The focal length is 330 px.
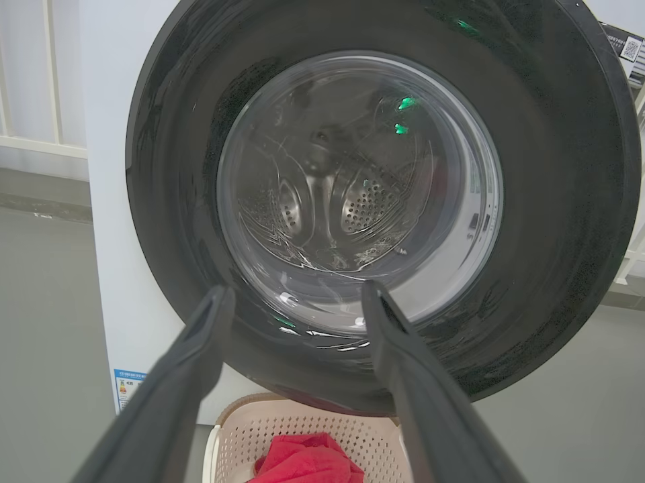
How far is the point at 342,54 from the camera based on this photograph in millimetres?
292

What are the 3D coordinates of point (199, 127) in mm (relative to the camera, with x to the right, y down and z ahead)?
(-119, -111, 309)

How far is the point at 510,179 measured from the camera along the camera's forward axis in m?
0.29

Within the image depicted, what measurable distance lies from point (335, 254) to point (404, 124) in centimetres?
17.5

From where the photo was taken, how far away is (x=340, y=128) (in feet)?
1.16

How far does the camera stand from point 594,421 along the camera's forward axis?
28.91 inches

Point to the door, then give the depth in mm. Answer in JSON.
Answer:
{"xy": [550, 201], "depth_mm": 273}

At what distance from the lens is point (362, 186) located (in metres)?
0.39

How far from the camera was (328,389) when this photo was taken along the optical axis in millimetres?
396

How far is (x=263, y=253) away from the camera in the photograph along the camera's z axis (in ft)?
1.34

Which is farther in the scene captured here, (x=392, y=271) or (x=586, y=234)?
(x=392, y=271)

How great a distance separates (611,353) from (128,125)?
4.127ft

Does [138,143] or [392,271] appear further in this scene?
[392,271]

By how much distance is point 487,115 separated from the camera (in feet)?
0.89

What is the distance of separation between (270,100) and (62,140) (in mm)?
937

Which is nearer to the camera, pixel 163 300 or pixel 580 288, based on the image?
pixel 580 288

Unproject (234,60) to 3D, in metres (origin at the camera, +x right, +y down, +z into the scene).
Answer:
(-0.077, -0.160, 0.278)

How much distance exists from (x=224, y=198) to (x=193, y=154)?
0.204 ft
